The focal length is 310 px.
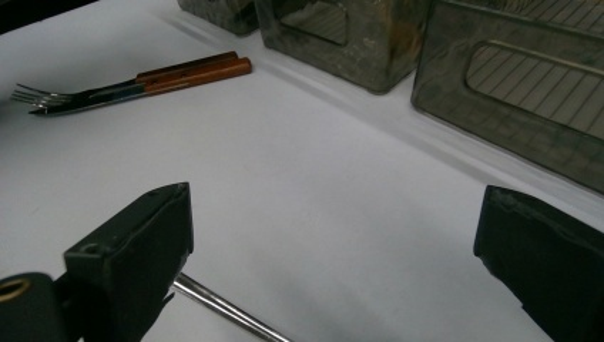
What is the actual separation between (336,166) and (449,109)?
0.271 feet

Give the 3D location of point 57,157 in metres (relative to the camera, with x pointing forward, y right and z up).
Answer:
(0.243, -0.193, 0.012)

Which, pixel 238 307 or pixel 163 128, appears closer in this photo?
pixel 238 307

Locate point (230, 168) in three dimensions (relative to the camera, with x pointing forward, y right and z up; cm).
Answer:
(21.0, -4.8, 0.2)

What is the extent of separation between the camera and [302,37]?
0.262m

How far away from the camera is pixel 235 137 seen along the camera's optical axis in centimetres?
23.0

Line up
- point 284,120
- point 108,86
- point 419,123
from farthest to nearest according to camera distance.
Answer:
point 108,86 → point 284,120 → point 419,123

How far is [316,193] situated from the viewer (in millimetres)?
188

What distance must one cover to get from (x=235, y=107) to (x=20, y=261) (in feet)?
0.562

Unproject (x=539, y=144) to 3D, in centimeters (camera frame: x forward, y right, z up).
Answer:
(17.2, 13.4, 1.5)

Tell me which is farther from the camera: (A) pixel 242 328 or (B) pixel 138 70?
(B) pixel 138 70

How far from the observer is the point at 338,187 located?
0.620ft

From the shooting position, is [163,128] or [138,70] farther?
[138,70]

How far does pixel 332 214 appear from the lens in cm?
17.8

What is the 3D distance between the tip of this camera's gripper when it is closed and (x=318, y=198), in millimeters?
74

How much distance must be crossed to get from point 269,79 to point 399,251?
186 millimetres

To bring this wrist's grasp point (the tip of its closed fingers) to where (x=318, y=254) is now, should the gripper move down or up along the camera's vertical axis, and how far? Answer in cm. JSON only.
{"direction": "down", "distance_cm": 3.5}

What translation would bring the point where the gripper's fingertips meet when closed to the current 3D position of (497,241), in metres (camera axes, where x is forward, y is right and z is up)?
(-0.030, 0.043, -0.010)

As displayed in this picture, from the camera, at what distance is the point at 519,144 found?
0.593ft

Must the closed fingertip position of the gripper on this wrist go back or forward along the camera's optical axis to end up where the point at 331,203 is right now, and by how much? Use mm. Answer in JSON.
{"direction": "forward", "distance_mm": 70}

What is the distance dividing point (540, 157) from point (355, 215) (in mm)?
112

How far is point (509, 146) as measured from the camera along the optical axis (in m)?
0.185

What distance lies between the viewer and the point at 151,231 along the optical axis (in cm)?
6.9

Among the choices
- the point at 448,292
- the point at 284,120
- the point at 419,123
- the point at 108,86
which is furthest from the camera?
the point at 108,86

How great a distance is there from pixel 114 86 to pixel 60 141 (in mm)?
68

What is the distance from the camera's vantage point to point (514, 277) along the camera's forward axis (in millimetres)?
77
